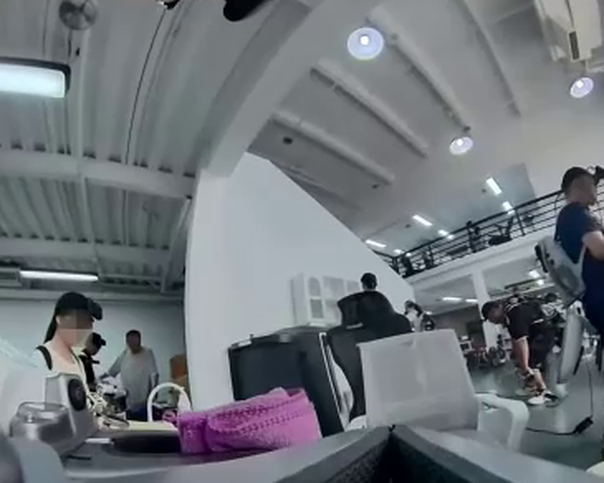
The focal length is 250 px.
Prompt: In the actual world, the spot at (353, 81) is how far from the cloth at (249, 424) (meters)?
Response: 6.081 m

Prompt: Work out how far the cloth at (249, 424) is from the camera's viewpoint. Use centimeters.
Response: 10.4 cm

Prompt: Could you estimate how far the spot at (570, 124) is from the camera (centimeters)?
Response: 347.9 cm

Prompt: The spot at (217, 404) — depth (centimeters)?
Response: 144.1 cm

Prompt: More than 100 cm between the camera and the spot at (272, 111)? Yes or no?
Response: yes

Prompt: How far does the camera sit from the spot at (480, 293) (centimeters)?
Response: 457.9 cm

